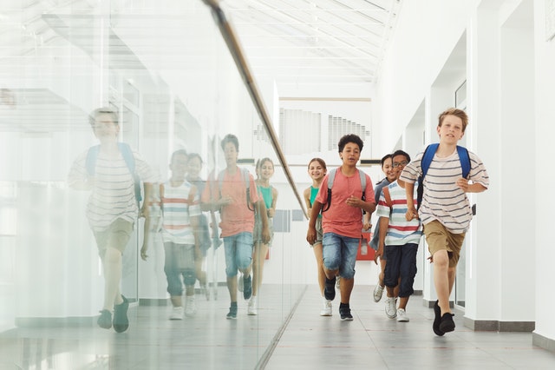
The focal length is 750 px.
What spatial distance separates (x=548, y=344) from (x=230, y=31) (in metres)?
3.02

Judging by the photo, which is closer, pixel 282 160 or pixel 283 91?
pixel 282 160

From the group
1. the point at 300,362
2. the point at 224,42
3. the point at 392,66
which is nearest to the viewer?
the point at 224,42

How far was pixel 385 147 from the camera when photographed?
19125 mm

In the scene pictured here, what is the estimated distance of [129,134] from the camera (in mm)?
1228

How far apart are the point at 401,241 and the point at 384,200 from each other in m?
0.42

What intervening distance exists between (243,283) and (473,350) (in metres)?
2.12

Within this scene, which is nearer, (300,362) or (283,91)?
(300,362)

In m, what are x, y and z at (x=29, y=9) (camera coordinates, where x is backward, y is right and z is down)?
(-0.85, -0.28, -0.20)

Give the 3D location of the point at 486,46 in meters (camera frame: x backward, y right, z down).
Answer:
(-5.97, 1.67, -1.10)

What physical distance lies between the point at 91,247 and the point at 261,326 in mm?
2702

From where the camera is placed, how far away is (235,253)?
2.71 metres

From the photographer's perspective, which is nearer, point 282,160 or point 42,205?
point 42,205

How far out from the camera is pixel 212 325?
2.13 metres

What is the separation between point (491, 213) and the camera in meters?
5.76

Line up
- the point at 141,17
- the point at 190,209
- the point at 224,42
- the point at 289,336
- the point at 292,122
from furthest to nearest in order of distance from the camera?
the point at 292,122 > the point at 289,336 > the point at 224,42 > the point at 190,209 > the point at 141,17

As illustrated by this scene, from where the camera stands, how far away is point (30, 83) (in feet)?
2.87

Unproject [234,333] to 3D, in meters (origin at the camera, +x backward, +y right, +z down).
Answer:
(-2.63, -0.15, 0.52)

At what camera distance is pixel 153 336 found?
142 cm

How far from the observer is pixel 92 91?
1038 millimetres

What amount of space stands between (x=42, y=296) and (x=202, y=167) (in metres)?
1.03

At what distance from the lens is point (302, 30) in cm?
2008

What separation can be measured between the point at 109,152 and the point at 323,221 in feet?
18.1
